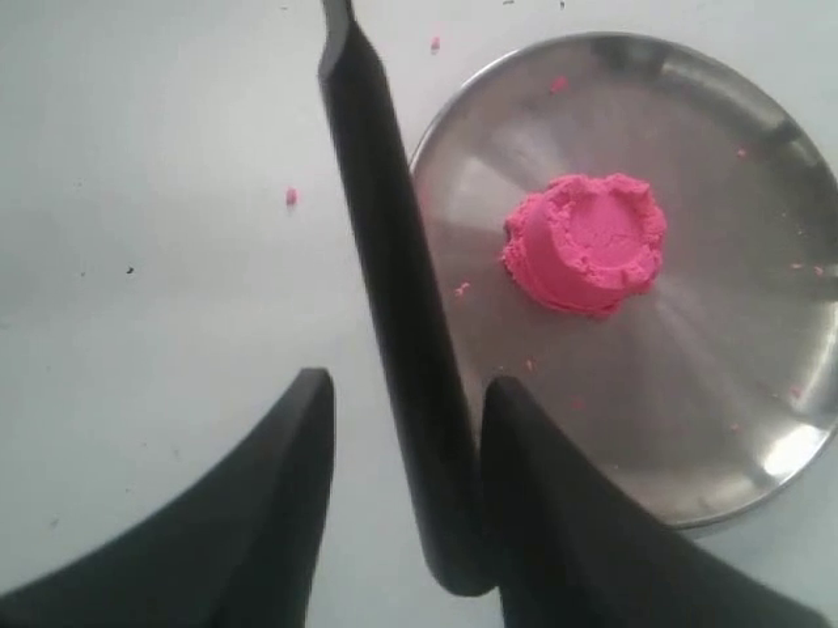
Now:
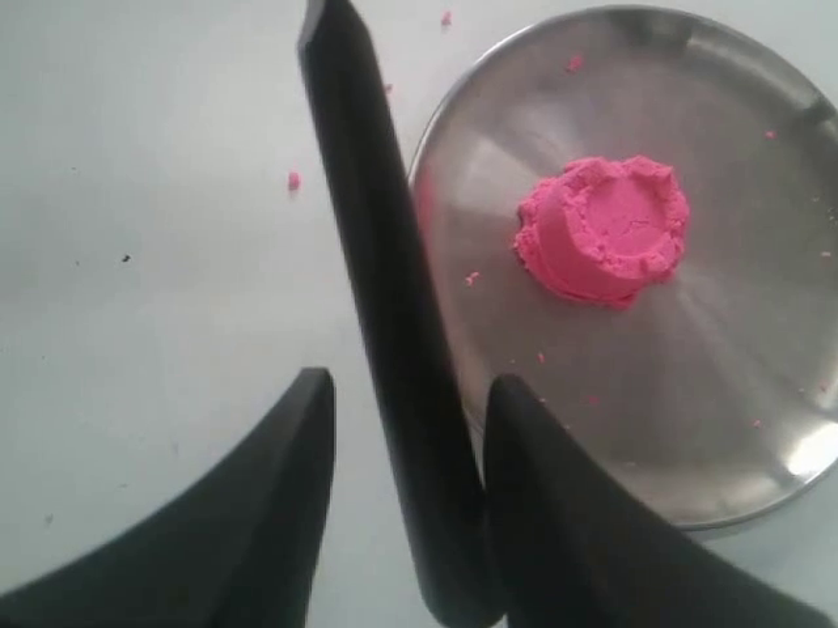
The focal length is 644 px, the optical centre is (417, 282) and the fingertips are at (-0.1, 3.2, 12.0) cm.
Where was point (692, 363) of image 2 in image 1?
[671, 369]
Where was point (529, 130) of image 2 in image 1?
[515, 149]
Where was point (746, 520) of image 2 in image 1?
[726, 518]
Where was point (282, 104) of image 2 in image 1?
[281, 123]
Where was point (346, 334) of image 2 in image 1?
[344, 343]
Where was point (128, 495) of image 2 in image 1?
[131, 499]
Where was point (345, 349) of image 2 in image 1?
[342, 357]
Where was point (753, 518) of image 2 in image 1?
[732, 517]
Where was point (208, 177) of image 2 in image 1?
[209, 192]
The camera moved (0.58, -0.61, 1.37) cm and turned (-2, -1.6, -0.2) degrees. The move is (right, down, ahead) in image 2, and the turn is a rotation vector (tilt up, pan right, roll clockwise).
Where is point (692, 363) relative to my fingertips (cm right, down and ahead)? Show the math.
In image 1: (671, 369)
Lens distortion: small
With the camera's turn undone = (671, 369) rotated by (2, 1.6, 0.2) degrees = (691, 348)
Disparity in y = 348 - 363 = -15 px
Pixels from centre = 348 - 282 = 66 px
Depth = (focal length * move down - pixels from centre * move ahead) / disparity = (644 * (-0.61) - 66 * 1.37) / (-15) = (-392.84 - 90.42) / (-15) = -483.26 / (-15) = 32.2 cm
Right of the camera ~ 13.6 cm
Down from the camera ~ 4.0 cm
Offset = (right, down, depth) - fingertips = (13.6, 4.0, 32.2) - (-0.1, 3.2, 12.0) = (13.7, 0.8, 20.2) cm
Is that point where the fingertips would close? no
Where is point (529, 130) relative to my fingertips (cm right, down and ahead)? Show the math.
In image 1: (515, 149)
Lens distortion: small
With the camera's turn undone = (515, 149) rotated by (2, 1.6, 0.2) degrees = (535, 125)
Disparity in x = 535 - 529 = 6 px, too small to triangulate
Estimated depth ~ 35.6 cm
Right of the camera = (x - centre x) * depth / focal length = (529 - 417) * 35.6 / 644 = 6.2 cm
Down from the camera = (y - centre y) * depth / focal length = (130 - 282) * 35.6 / 644 = -8.4 cm
Offset = (right, down, depth) - fingertips = (6.2, -8.4, 35.6) - (-0.1, 3.2, 12.0) = (6.3, -11.6, 23.6) cm
Is that point where the fingertips would close? no
